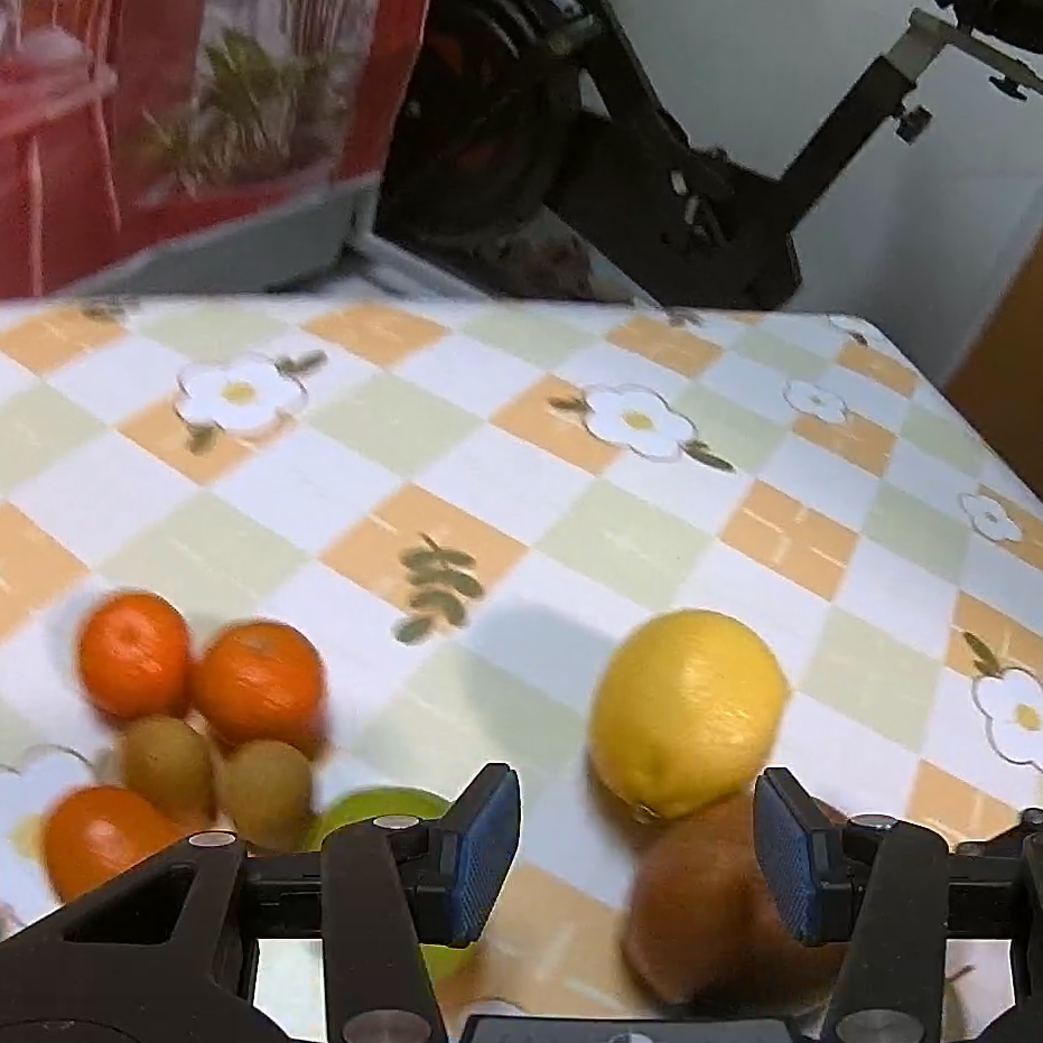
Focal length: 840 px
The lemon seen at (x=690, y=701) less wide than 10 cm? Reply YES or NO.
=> YES
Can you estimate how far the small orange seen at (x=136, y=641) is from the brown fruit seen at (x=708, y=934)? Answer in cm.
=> Around 17 cm
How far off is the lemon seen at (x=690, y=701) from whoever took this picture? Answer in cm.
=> Around 22 cm
